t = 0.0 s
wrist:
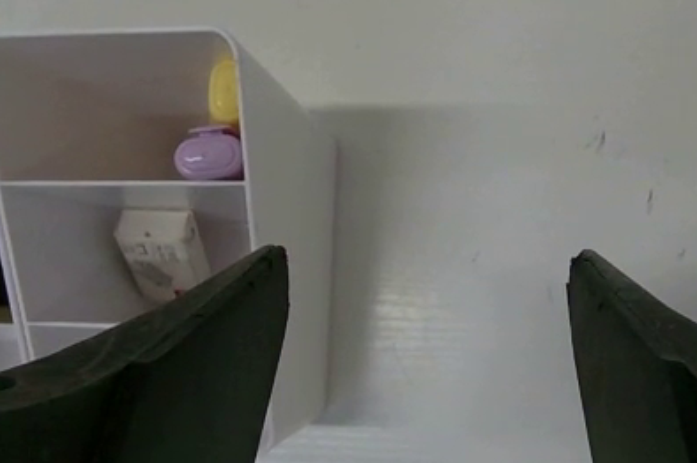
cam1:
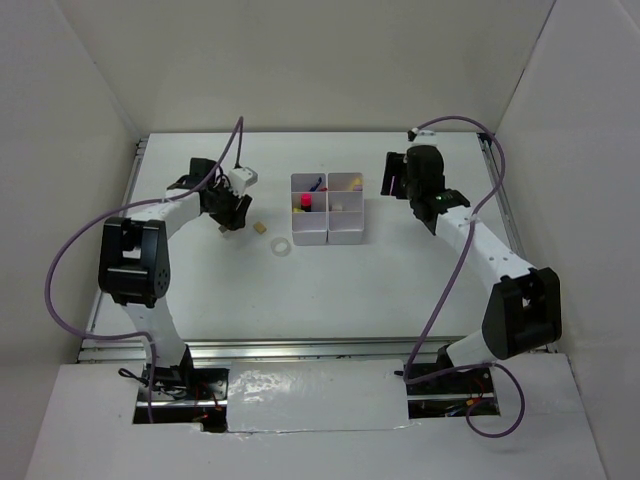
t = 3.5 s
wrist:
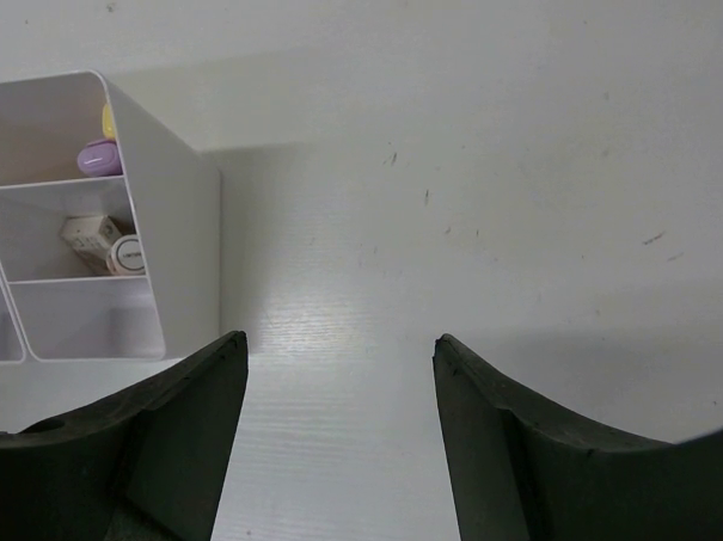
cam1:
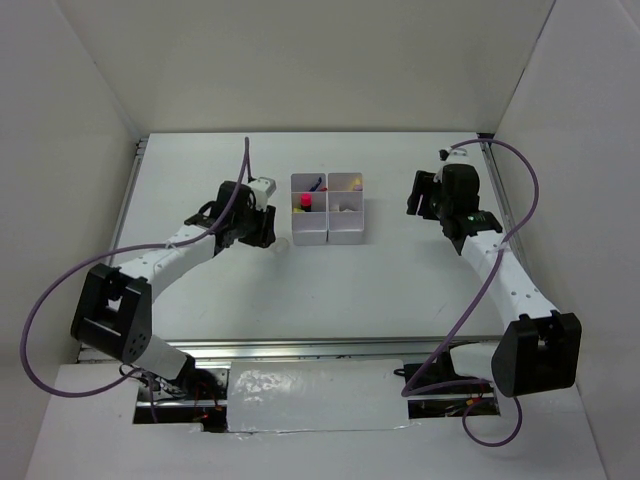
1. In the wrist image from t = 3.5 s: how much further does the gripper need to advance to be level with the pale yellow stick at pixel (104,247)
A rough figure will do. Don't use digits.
fourteen centimetres
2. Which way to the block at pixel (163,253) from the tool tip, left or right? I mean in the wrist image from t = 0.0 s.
left
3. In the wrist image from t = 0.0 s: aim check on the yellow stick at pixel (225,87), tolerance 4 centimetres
no
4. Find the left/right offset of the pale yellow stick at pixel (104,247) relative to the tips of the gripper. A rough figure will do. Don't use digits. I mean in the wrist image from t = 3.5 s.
seventeen centimetres to the left
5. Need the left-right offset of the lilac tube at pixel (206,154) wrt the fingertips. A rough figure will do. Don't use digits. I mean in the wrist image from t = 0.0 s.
eight centimetres to the left
